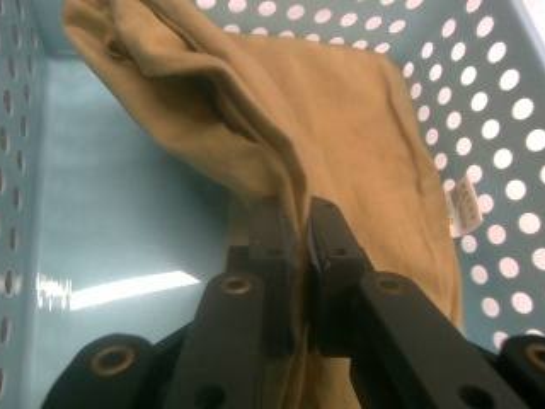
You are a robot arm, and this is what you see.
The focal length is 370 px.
For a 4 cm opening, is the small white label narrow enough? Return a boolean. -> true
How far does the tan cloth at (304, 109) sit from the small white label at (464, 210)? -> 9 cm
